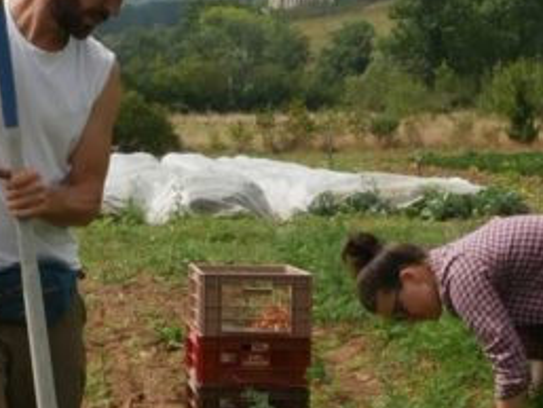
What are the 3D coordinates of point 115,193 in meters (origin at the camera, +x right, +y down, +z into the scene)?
(-2.11, -0.14, 18.72)

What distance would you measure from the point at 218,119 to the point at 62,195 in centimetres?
4144

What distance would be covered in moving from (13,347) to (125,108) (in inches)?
1002

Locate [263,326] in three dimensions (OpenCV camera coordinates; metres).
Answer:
(-0.04, 0.60, 6.80)

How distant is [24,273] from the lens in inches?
136

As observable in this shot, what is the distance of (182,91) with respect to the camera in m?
50.6

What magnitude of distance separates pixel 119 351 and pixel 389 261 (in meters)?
4.20

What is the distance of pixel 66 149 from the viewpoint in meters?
3.66

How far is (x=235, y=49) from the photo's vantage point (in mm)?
76810

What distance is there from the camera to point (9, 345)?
363 centimetres

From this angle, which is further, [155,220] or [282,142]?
[282,142]

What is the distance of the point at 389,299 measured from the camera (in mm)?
4477

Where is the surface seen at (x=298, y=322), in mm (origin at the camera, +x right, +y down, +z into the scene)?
(123, 535, 6315)

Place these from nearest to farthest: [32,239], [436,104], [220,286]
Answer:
[32,239]
[220,286]
[436,104]

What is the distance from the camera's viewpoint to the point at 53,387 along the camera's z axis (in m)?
3.62

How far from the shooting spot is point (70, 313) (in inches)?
149

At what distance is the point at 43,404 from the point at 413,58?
6879 cm

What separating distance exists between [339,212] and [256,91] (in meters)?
36.8

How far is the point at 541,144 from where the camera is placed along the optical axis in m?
34.6

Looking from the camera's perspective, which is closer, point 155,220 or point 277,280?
point 277,280

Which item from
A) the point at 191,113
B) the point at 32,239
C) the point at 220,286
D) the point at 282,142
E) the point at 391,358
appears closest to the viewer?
the point at 32,239

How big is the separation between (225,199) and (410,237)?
4.62m

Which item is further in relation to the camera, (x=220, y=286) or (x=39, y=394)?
(x=220, y=286)
